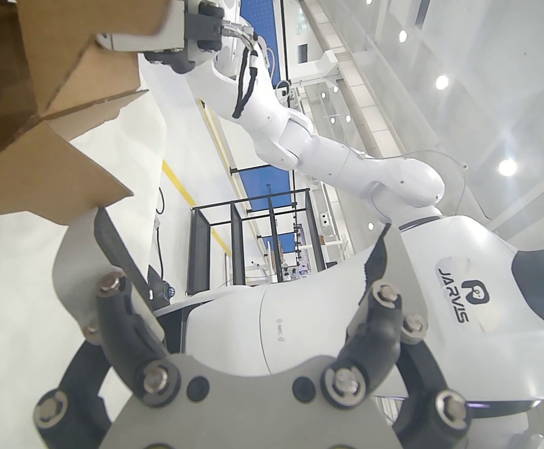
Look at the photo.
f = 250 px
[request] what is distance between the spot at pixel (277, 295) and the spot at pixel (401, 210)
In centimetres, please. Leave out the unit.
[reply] 30.1
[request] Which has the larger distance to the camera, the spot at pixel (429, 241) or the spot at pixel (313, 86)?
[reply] spot at pixel (313, 86)
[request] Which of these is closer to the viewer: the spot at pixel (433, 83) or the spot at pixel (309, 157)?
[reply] spot at pixel (309, 157)
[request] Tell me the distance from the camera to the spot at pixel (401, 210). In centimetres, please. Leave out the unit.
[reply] 50.5
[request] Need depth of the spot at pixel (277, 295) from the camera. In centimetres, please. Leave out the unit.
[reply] 51.4
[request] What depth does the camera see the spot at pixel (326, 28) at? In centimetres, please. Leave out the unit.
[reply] 550.0
